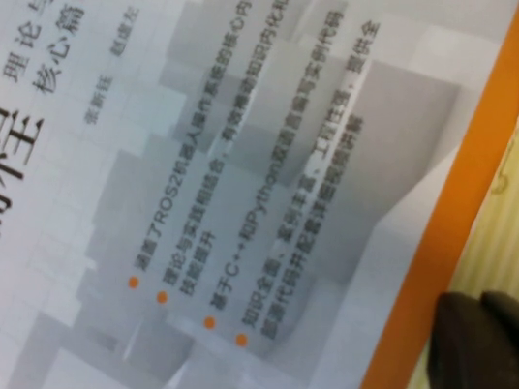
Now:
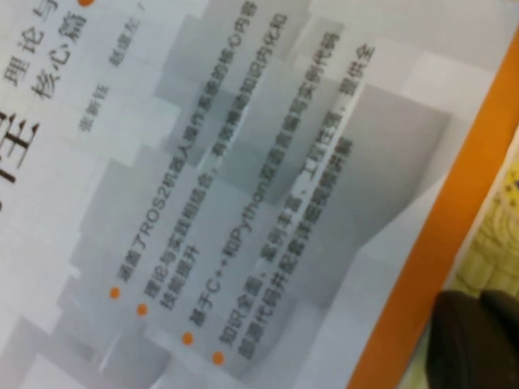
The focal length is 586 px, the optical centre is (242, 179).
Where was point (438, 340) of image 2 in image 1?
on the gripper
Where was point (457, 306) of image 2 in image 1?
on the gripper
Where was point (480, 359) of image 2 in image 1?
on the gripper
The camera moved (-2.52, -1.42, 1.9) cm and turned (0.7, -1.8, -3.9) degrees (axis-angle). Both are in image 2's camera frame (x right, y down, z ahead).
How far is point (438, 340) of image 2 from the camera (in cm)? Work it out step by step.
Match in image 1: it moves with the camera, so can't triangulate
Depth ≈ 11.2 cm
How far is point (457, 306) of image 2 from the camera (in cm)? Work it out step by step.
Match in image 1: it moves with the camera, so can't triangulate
Depth ≈ 10.7 cm
